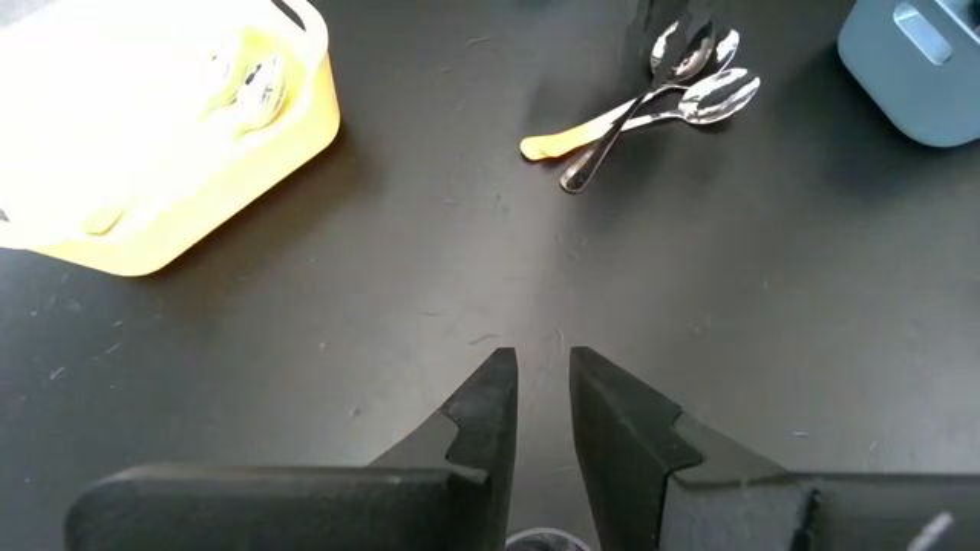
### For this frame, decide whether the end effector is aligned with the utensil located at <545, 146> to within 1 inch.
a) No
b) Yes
a) No

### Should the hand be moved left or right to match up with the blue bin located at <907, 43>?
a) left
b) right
b) right

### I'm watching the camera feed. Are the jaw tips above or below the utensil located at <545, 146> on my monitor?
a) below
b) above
a) below

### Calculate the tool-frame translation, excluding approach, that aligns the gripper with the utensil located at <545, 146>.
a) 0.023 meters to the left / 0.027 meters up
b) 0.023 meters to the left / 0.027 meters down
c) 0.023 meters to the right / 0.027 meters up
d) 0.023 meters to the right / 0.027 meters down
c) 0.023 meters to the right / 0.027 meters up

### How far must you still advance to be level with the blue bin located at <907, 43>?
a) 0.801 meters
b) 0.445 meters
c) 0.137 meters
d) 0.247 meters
d) 0.247 meters

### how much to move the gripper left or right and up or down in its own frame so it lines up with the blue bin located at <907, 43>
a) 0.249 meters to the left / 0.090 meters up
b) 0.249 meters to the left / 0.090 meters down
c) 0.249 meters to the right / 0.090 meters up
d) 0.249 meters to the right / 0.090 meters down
c) 0.249 meters to the right / 0.090 meters up

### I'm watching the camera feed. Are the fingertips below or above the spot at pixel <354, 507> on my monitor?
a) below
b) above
b) above

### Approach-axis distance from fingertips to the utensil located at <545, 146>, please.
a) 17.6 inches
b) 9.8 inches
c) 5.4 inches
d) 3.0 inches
b) 9.8 inches

